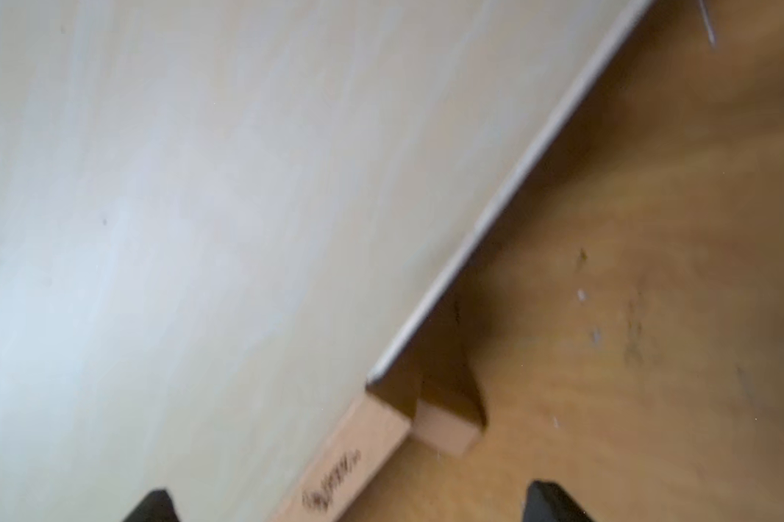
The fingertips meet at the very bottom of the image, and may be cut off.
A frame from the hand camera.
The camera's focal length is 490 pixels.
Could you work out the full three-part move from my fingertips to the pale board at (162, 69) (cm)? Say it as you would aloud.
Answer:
Six centimetres to the left, then six centimetres up, then nine centimetres forward
